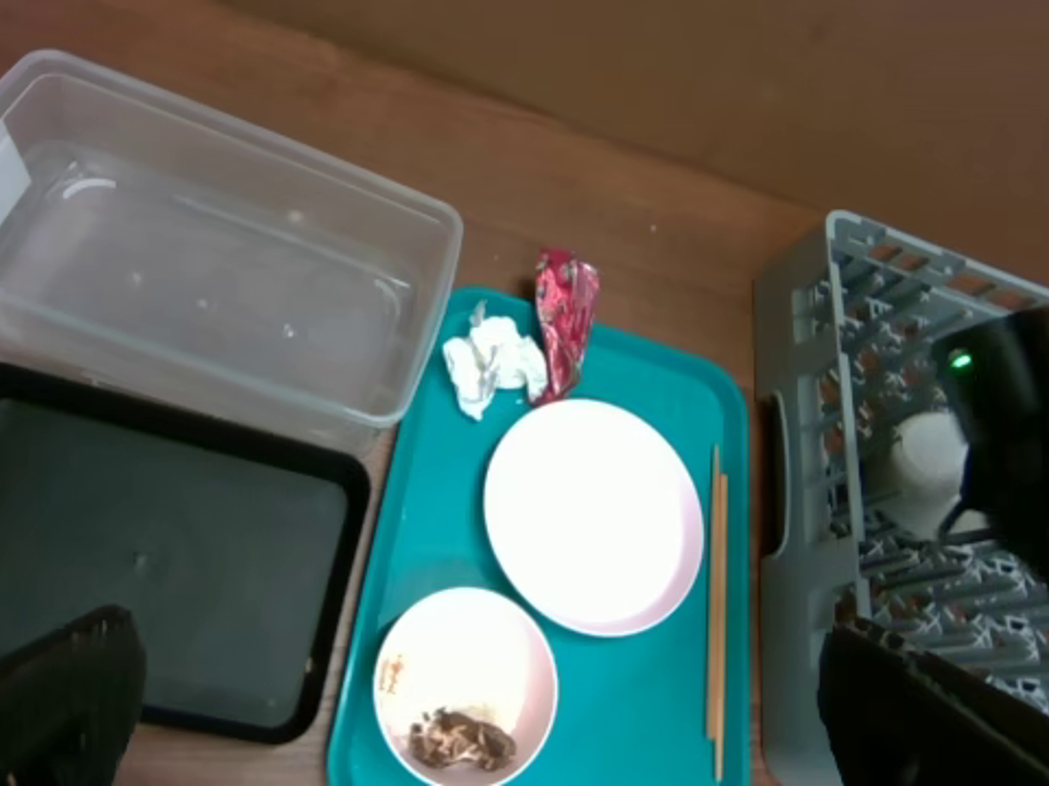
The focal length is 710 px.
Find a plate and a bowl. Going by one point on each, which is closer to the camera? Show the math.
Plate: pixel (593, 503), depth ≈ 57.3 cm
Bowl: pixel (466, 662), depth ≈ 48.2 cm
Depths: 48.2 < 57.3
Answer: bowl
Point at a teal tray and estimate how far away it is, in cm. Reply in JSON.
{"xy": [626, 741], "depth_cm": 51.0}
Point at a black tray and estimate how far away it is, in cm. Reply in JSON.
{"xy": [77, 498], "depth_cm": 45.9}
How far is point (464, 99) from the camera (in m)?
0.713
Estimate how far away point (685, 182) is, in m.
0.766
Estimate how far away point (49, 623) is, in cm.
42.9
